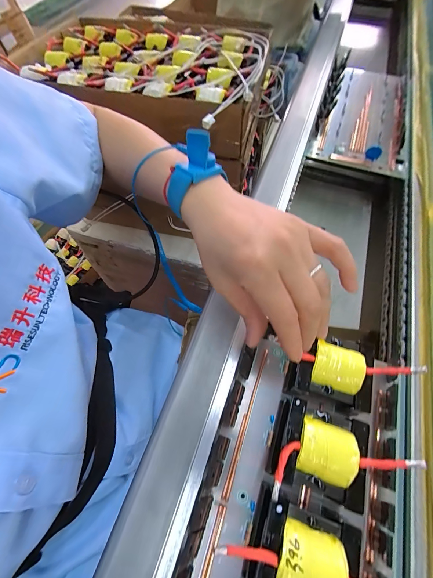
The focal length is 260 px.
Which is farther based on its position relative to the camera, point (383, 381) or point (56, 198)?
point (383, 381)

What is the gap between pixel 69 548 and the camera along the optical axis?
0.245m

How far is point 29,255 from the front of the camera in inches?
6.29

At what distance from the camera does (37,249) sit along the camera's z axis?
6.48 inches

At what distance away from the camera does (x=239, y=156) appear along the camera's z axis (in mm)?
377

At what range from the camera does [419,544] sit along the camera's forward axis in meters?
0.181

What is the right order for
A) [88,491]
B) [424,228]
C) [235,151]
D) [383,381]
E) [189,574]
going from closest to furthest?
[189,574], [383,381], [88,491], [424,228], [235,151]

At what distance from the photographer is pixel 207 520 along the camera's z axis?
0.188 m

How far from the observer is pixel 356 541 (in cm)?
15.6

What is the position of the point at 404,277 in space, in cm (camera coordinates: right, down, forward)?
(21.0, -1.3, 29.1)

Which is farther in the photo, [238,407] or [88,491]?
[88,491]

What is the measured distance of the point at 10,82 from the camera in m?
0.197

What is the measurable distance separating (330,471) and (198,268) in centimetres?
45.3

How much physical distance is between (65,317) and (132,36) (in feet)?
1.769

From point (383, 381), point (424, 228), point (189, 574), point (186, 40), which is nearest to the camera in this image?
point (189, 574)

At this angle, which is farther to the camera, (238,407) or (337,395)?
(238,407)

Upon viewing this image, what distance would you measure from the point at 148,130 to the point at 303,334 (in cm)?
25.5

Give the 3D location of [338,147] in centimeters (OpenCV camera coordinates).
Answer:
(18.2, -21.1, 38.9)

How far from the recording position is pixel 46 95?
224 mm

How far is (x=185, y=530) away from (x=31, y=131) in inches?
12.30

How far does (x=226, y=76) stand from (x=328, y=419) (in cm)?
43.9

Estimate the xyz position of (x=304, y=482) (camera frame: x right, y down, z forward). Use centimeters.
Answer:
(5.9, 12.9, 17.4)

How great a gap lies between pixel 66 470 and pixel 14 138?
234 mm
